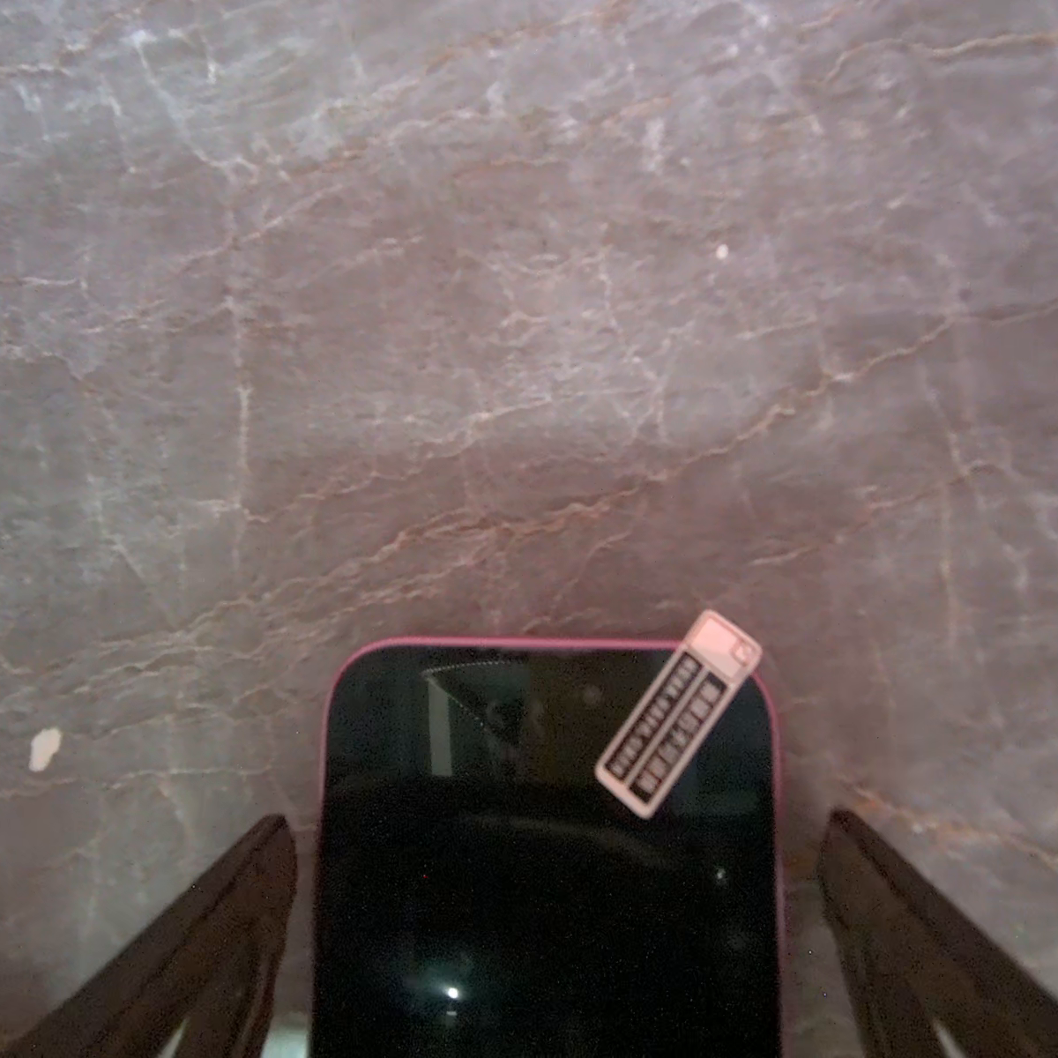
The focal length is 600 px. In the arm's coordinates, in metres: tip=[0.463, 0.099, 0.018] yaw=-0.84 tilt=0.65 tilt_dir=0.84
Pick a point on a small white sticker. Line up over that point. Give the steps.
Small white sticker: at (673, 718)
Spot straight below the gripper: (551, 858)
Offset right in the picture ≈ 0.020 m
Offset up in the picture ≈ 0.021 m
Picture right, in the arm's axes = (cos(yaw), sin(yaw)) = (cos(-0.84), sin(-0.84)) = (0.667, -0.745)
Picture up, in the arm's axes = (-sin(yaw), cos(yaw)) = (0.745, 0.667)
Move = offset right * picture right + offset up * picture up = 0.020 * (0.667, -0.745) + 0.021 * (0.745, 0.667) = (0.029, -0.001) m
New position = tip + move = (0.463, 0.099) + (0.029, -0.001) = (0.492, 0.098) m
Length of the move = sqrt(0.029^2 + (-0.001)^2) = 0.029 m
Lined up before the move (within 0.02 m)? 0.029 >= 0.02, so no
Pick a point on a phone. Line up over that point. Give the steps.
Phone: at (532, 920)
Spot straight below the gripper: (551, 858)
Offset right in the picture ≈ -0.002 m
Offset up in the picture ≈ -0.006 m
Picture right, in the arm's axes = (cos(yaw), sin(yaw)) = (cos(-0.84), sin(-0.84)) = (0.667, -0.745)
Picture up, in the arm's axes = (-sin(yaw), cos(yaw)) = (0.745, 0.667)
Move = offset right * picture right + offset up * picture up = -0.002 * (0.667, -0.745) + (-0.006) * (0.745, 0.667) = (-0.006, -0.003) m
New position = tip + move = (0.463, 0.099) + (-0.006, -0.003) = (0.457, 0.096) m
Length of the move = sqrt((-0.006)^2 + (-0.003)^2) = 0.007 m
Lined up before the move (within 0.02 m)? 0.007 < 0.02, so yes
